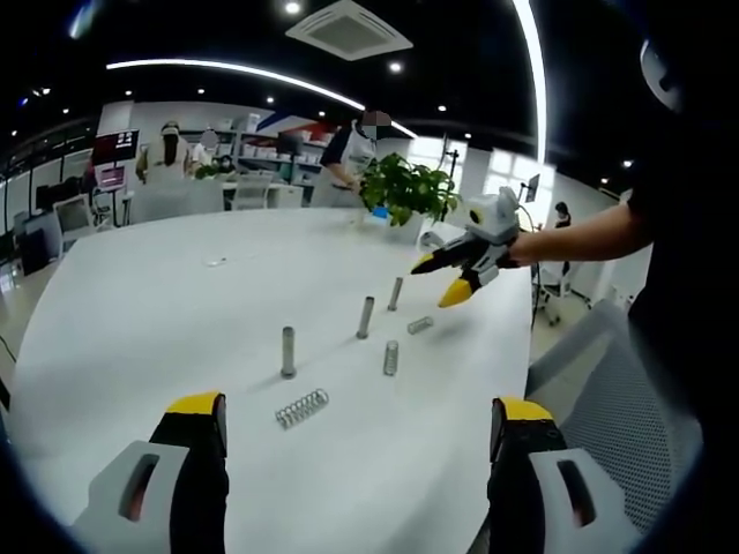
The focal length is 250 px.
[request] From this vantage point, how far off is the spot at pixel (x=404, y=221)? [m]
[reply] Approximately 0.855 meters
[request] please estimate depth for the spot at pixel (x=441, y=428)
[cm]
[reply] Approximately 20.0 centimeters
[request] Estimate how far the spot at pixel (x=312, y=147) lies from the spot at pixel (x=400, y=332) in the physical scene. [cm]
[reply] Approximately 536.1 centimeters
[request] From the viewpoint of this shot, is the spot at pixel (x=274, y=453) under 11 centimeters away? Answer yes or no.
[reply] No
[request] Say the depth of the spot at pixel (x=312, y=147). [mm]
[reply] Approximately 4586 millimeters
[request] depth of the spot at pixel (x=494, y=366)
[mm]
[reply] Approximately 302 millimeters
